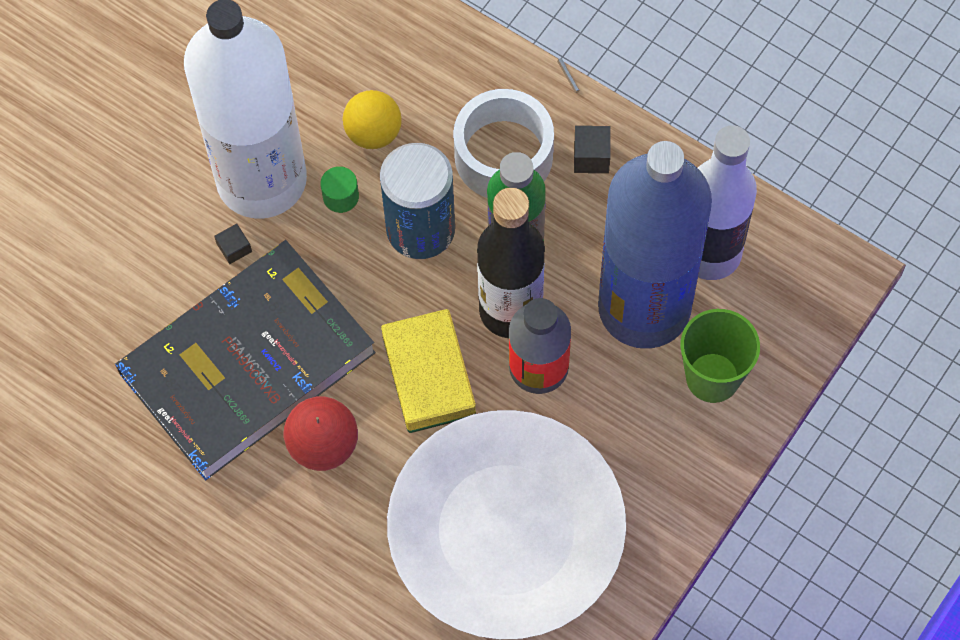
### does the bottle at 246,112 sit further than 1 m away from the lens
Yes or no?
yes

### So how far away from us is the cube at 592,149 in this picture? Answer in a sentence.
I'd estimate 2.17 m.

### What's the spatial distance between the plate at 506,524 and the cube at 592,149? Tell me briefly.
Straight line: 0.37 m.

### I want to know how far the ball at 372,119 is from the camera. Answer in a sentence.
It's 2.16 m away.

